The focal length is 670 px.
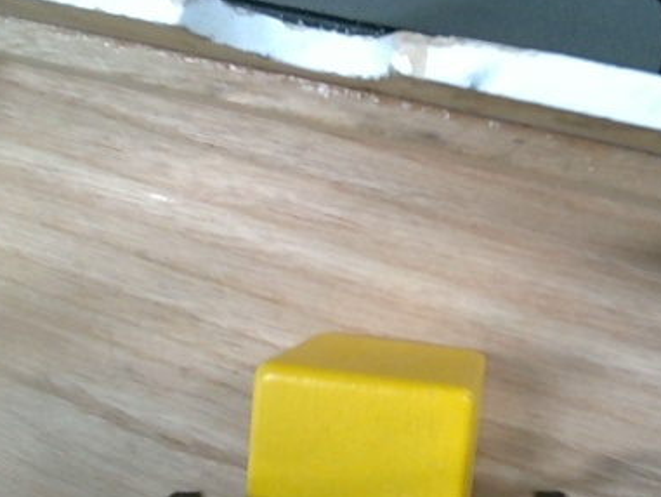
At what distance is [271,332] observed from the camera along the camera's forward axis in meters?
0.199

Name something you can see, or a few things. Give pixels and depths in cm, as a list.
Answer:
- block [365, 468]: 13.8 cm
- drawer floor [99, 304]: 21.1 cm

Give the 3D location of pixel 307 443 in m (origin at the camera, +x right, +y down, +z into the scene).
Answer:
(-0.005, 0.041, 0.141)

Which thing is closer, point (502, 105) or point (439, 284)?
point (502, 105)

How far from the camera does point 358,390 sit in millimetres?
138

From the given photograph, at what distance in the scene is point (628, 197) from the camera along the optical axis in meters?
0.175

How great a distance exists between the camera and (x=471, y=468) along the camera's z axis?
0.454ft

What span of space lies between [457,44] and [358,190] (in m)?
0.078

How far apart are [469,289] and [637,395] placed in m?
0.055

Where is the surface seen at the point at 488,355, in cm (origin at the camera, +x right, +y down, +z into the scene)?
(4.5, 3.0, 18.5)

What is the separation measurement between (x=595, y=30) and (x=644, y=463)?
0.548ft

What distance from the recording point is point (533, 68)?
11.3cm

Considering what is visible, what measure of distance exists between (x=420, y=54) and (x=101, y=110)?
123 mm

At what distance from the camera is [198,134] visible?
202mm

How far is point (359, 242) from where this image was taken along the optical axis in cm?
19.2

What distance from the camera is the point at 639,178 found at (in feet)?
0.453

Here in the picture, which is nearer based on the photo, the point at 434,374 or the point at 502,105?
the point at 502,105

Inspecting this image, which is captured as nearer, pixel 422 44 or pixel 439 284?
pixel 422 44
